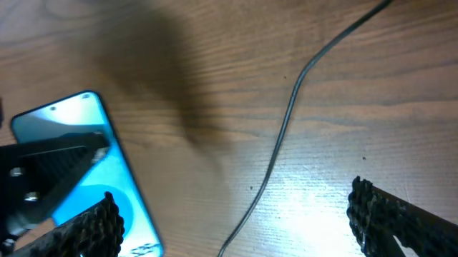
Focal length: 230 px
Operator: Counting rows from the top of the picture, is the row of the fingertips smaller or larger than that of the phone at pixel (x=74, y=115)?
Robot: Larger.
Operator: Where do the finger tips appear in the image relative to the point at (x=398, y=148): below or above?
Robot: Below.
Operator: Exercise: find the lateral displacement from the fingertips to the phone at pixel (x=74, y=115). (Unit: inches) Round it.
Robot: Left by 5 in.
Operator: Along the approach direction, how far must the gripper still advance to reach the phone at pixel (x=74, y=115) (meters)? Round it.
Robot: Around 0.10 m.
